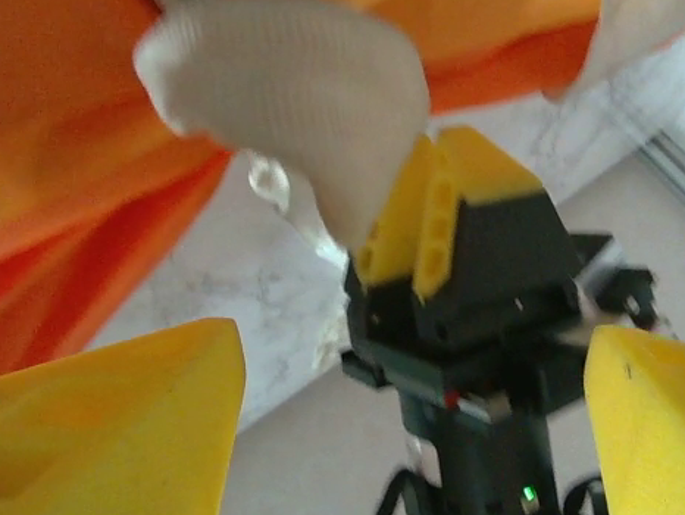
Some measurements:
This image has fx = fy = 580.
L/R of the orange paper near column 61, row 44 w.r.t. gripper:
left
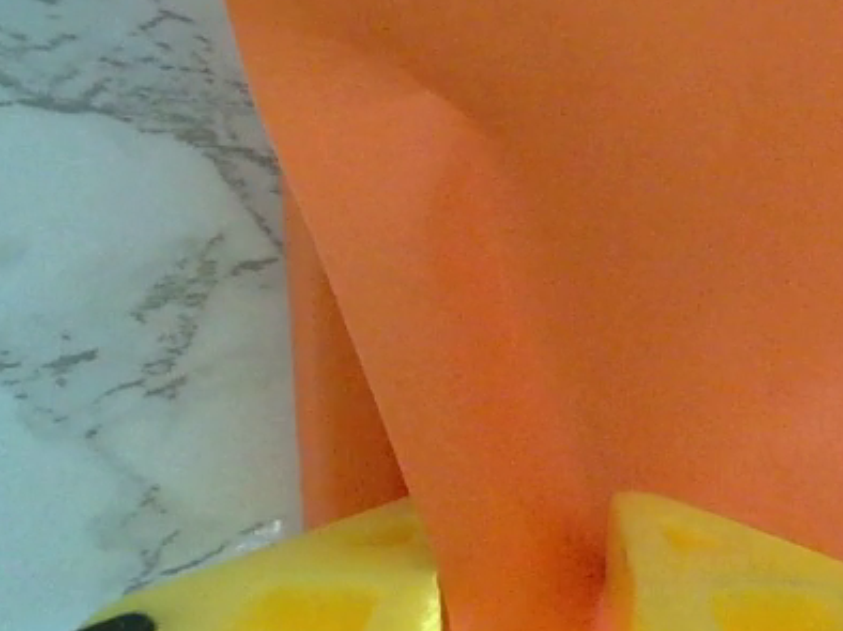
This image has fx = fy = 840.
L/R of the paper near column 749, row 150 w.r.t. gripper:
right
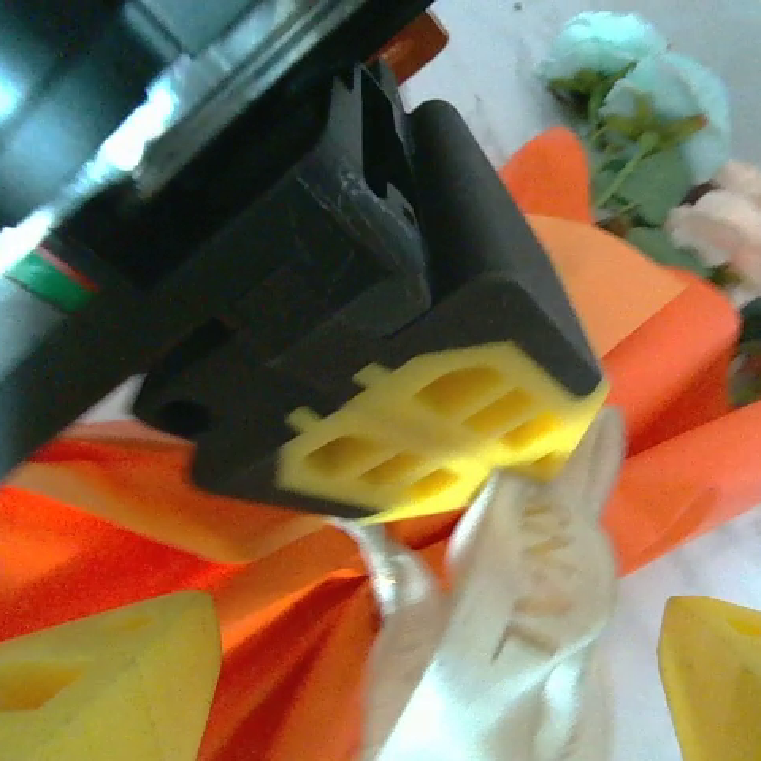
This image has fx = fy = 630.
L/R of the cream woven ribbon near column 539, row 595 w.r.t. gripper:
right
